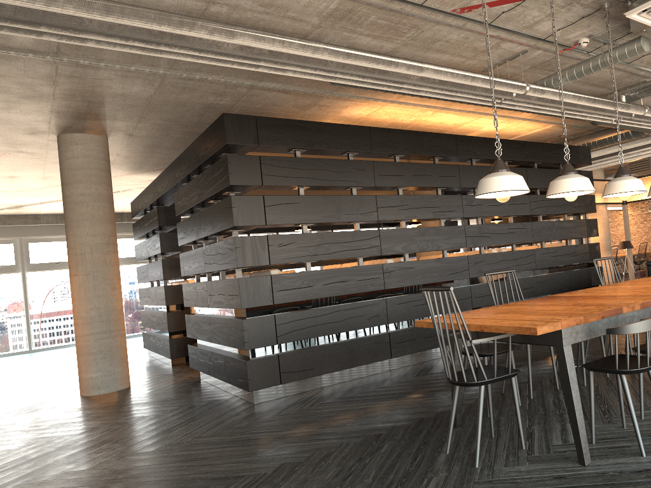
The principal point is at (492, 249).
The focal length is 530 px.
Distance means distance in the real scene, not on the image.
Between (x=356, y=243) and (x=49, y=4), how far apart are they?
3302 mm

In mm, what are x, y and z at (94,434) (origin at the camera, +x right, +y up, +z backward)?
(-3366, -1570, -4470)

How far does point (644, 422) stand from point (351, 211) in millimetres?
3718

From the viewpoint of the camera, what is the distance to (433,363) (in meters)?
6.06

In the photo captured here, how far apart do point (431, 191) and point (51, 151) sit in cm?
536

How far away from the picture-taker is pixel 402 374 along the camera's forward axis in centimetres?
565

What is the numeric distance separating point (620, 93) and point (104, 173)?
20.6ft

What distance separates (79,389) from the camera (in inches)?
248

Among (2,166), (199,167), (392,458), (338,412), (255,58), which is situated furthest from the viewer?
(2,166)

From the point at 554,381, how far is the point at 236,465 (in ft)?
8.42

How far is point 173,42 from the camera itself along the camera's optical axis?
3.31 metres

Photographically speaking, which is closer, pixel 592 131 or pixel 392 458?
pixel 392 458

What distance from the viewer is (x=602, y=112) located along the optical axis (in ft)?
20.3

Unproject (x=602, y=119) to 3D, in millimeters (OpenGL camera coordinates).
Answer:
(1369, 1640, -6658)

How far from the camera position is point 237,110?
6.02 metres

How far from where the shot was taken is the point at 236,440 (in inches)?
155

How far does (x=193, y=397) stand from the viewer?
555cm

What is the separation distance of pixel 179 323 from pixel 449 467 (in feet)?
21.1

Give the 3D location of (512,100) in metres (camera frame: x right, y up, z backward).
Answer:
(0.18, 1.49, -5.29)

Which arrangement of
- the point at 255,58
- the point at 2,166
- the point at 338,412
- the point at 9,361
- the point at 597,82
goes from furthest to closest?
the point at 9,361 > the point at 2,166 > the point at 597,82 > the point at 338,412 > the point at 255,58

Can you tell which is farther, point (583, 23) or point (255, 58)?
point (583, 23)

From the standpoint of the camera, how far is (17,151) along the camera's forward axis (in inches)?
266

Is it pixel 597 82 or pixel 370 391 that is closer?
pixel 370 391
